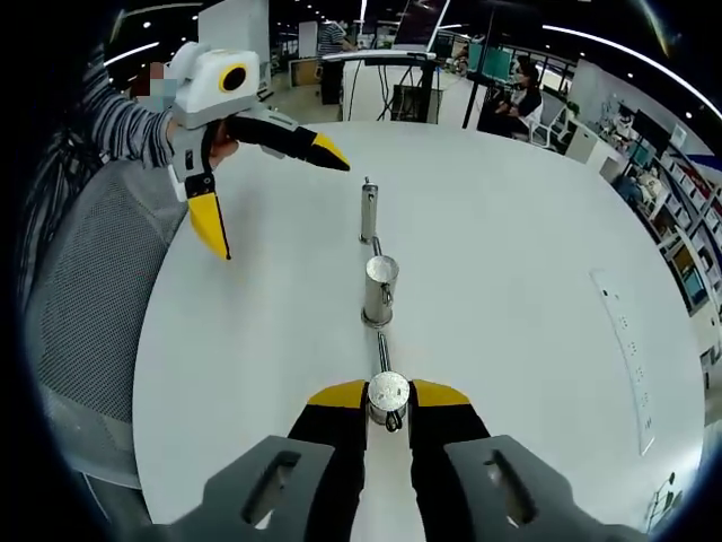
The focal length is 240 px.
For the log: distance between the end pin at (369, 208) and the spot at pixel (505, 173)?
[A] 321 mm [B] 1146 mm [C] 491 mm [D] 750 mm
[A]
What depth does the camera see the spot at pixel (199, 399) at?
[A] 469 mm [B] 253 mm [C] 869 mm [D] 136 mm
[D]
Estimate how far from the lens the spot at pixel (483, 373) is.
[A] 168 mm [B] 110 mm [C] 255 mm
[A]
